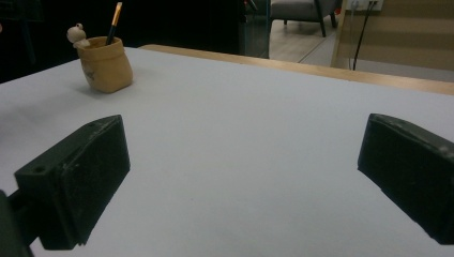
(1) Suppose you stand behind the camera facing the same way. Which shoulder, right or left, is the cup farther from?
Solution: right
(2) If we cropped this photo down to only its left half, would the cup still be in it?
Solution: yes
